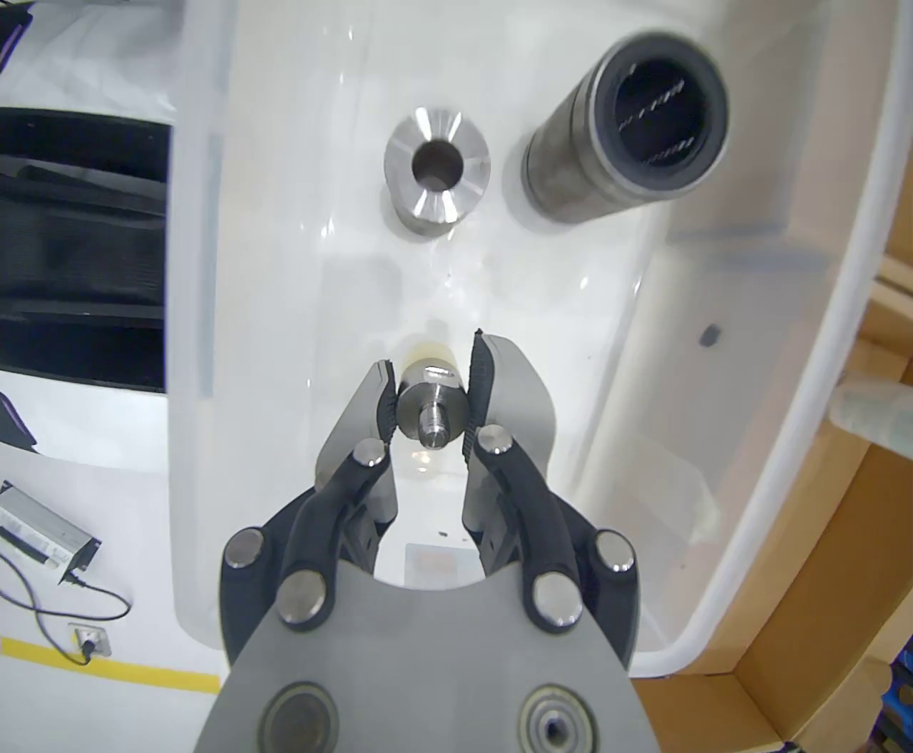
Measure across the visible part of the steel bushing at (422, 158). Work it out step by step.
Actual span: about 3.8 cm
Opposite edges: (394, 130), (472, 208)
Span in the image = sqrt((472 - 394)^2 + (208 - 130)^2) = 110 px
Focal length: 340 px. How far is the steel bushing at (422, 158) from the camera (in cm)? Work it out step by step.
Distance = focal length * actual span / span in the image = 340 * 3.8 / 110 = 11.7 cm
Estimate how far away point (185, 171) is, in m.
0.07
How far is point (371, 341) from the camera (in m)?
0.18
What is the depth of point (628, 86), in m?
0.11
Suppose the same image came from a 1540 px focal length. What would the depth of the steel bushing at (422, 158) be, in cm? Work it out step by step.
Distance = focal length * actual span / span in the image = 1540 * 3.8 / 110 = 53.2 cm
